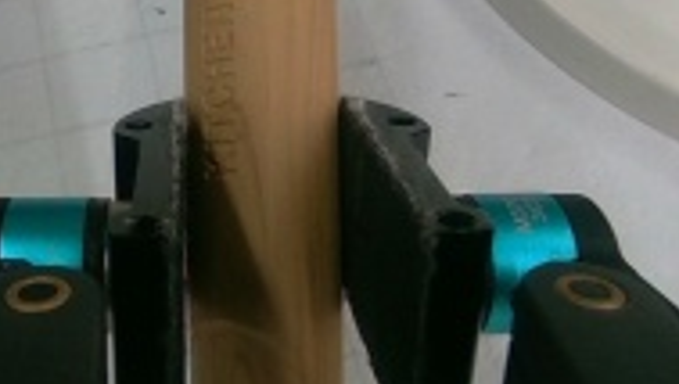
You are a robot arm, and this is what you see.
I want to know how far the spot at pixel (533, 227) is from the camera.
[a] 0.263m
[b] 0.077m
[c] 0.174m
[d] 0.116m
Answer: b
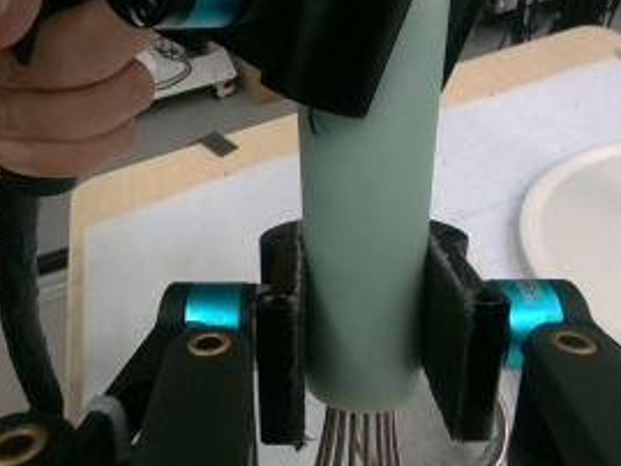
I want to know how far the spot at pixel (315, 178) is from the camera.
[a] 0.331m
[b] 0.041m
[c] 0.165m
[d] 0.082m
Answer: d
